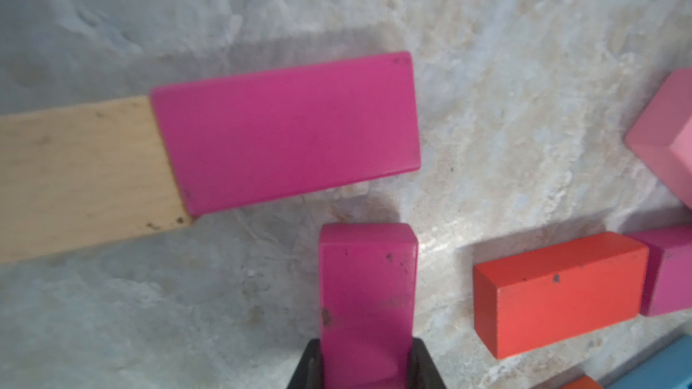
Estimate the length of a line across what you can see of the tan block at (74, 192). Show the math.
Physical span ≈ 3.1 cm
Opposite edges: (57, 108), (85, 246)
Span in the image = sqrt((85 - 57)^2 + (246 - 108)^2) = 141 px
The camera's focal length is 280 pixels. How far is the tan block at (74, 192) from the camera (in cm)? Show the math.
Depth = focal length * physical span / span in the image = 280 * 3.1 / 141 = 6.2 cm
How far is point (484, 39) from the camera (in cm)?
8.5
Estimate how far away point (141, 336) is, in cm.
8.9
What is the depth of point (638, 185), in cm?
10.8
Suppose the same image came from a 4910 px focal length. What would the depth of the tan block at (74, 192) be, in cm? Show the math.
Depth = focal length * physical span / span in the image = 4910 * 3.1 / 141 = 108.0 cm
